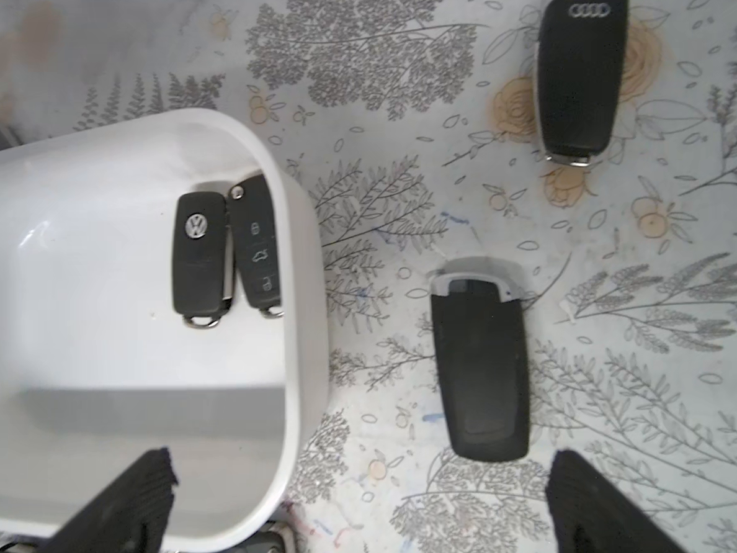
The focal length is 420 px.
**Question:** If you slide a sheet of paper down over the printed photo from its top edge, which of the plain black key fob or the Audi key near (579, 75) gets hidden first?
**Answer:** the Audi key

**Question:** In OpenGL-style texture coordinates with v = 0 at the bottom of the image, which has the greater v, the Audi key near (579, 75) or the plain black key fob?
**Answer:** the Audi key

